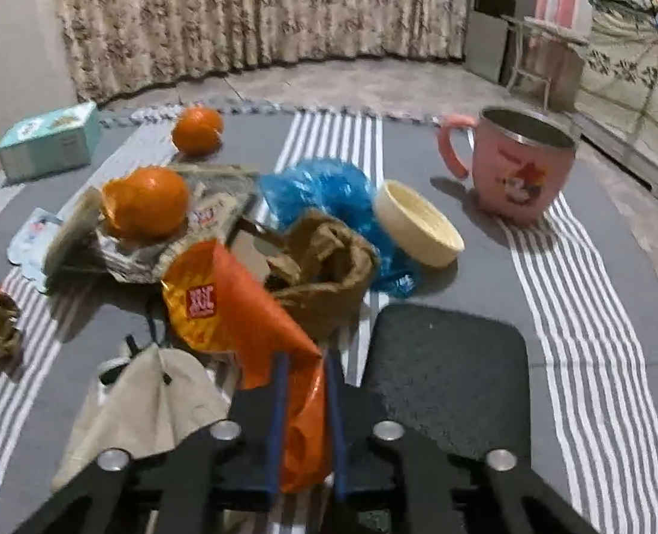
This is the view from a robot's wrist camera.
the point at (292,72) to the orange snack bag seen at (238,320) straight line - 231 cm.
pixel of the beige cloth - (148,410)
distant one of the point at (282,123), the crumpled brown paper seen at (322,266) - The point at (282,123).
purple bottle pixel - Not in this picture.
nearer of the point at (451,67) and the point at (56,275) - The point at (56,275).
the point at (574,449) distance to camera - 14 cm.
